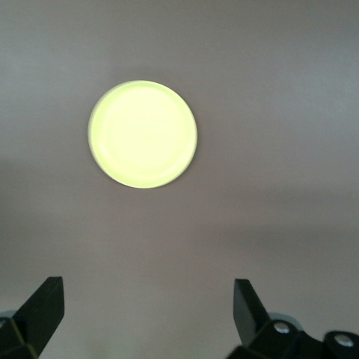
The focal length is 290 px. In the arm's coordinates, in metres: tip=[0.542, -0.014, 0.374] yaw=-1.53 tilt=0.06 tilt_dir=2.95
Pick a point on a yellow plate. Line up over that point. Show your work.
Yellow plate: pixel (143, 134)
Where the gripper would land: (166, 177)
Error right in the image ~ -0.039 m
Error up in the image ~ 0.077 m
Image right, in the arm's axes = (cos(yaw), sin(yaw)) = (cos(-1.53), sin(-1.53)) = (0.041, -0.999)
Image up, in the arm's axes = (-sin(yaw), cos(yaw)) = (0.999, 0.041)
Move = error right * image right + error up * image up = -0.039 * (0.041, -0.999) + 0.077 * (0.999, 0.041) = (0.075, 0.042) m
Goal = tip + move = (0.542, -0.014) + (0.075, 0.042) = (0.617, 0.028) m
Length of the move = sqrt(0.075**2 + 0.042**2) = 0.086 m
Lined up before the move (within 0.02 m)? 0.086 >= 0.02, so no
